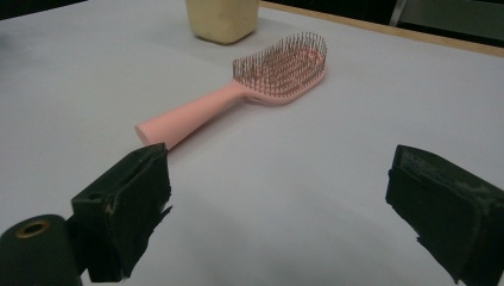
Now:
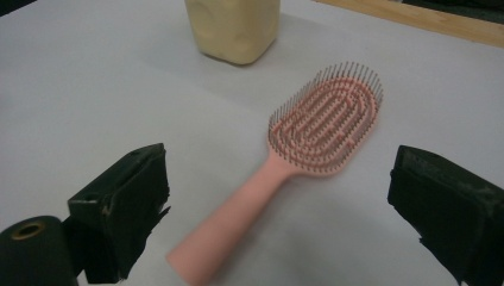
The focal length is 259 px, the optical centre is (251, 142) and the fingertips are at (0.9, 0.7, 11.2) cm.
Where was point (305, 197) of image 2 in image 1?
[256, 116]
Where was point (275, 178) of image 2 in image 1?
[231, 95]
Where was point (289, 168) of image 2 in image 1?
[244, 89]
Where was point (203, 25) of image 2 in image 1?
[196, 9]
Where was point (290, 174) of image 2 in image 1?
[244, 93]
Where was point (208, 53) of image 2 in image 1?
[199, 34]
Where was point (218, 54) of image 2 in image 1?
[206, 34]
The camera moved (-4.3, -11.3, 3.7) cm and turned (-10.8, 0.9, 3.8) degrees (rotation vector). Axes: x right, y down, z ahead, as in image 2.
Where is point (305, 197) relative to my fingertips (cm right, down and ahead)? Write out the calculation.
Same point in image 1: (256, 116)
Lens distortion: small
Without the rotation = (256, 116) rotated by (10.8, -0.9, -3.8) degrees = (249, 65)
Parallax in y = 65 − 197 = -132 px
Pixels from centre = 65 − 142 = -77 px
Depth = (focal length × move down − pixels from centre × move ahead) / parallax = (259 × (-11.3) − (-77) × 3.7) / (-132) = (-2926.7 − (-284.9)) / (-132) = -2641.8 / (-132) = 20.0 cm
Right of the camera = (x − centre x) × depth / focal length = (305 − 251) × 20.0 / 259 = 4.2 cm
Down from the camera = (y − centre y) × depth / focal length = (197 − 142) × 20.0 / 259 = 4.2 cm
From the fingertips = (right, down, depth) − fingertips = (4.2, 4.2, 20.0) − (0.9, 0.7, 11.2) = (3.3, 3.5, 8.8) cm
Would the fingertips close on that exact spot? no
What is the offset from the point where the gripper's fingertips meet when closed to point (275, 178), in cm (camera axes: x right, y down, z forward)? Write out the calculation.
Same point in image 1: (231, 95)
Lens distortion: small
Without the rotation = (231, 95) rotated by (10.8, -0.9, -3.8) degrees = (221, 44)
Parallax in y = 44 − 178 = -134 px
Pixels from centre = 44 − 142 = -98 px
Depth = (focal length × move down − pixels from centre × move ahead) / parallax = (259 × (-11.3) − (-98) × 3.7) / (-134) = (-2926.7 − (-362.6)) / (-134) = -2564.1 / (-134) = 19.1 cm
Right of the camera = (x − centre x) × depth / focal length = (275 − 251) × 19.1 / 259 = 1.8 cm
Down from the camera = (y − centre y) × depth / focal length = (178 − 142) × 19.1 / 259 = 2.7 cm
From the fingertips = (right, down, depth) − fingertips = (1.8, 2.7, 19.1) − (0.9, 0.7, 11.2) = (0.9, 2.0, 7.9) cm
Would the fingertips close on that exact spot? no
